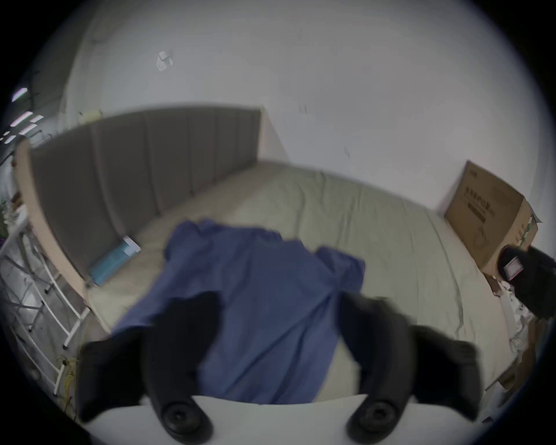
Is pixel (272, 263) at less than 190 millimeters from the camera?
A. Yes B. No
B. No
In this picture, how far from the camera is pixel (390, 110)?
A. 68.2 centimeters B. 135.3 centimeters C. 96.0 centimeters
A. 68.2 centimeters
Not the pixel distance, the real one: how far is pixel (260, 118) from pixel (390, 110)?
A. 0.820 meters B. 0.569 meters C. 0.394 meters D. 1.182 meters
A. 0.820 meters
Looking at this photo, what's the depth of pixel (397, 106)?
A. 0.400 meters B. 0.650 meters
B. 0.650 meters
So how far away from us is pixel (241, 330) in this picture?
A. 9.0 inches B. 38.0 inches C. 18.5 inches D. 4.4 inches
A. 9.0 inches
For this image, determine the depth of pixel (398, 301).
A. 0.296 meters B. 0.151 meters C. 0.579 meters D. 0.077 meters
A. 0.296 meters
